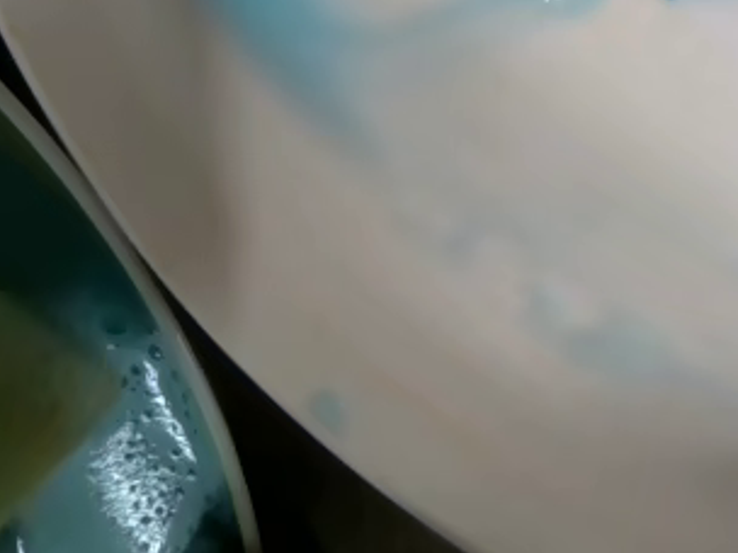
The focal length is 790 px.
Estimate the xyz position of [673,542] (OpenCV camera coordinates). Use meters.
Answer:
(0.033, 0.029, 0.092)

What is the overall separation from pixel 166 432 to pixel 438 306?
0.120ft

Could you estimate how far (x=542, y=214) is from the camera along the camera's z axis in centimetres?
8.4

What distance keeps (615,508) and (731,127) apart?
0.042 metres

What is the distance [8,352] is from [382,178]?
0.051m

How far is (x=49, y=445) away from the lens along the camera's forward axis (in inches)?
3.72

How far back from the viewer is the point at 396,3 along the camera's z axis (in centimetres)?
7.9

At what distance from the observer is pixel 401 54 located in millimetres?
80

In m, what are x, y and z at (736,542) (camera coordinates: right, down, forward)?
(0.039, 0.029, 0.092)

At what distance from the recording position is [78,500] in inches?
3.88

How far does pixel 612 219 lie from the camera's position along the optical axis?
8.4 cm

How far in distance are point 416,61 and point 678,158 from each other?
0.090 ft

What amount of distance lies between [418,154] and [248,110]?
1.8cm

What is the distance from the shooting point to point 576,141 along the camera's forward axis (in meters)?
0.082

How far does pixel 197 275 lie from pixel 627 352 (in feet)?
0.152

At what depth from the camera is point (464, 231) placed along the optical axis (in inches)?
3.34

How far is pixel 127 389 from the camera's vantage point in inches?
3.70

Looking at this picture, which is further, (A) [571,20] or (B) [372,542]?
(B) [372,542]

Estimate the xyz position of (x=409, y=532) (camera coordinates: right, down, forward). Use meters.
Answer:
(0.005, 0.032, 0.100)
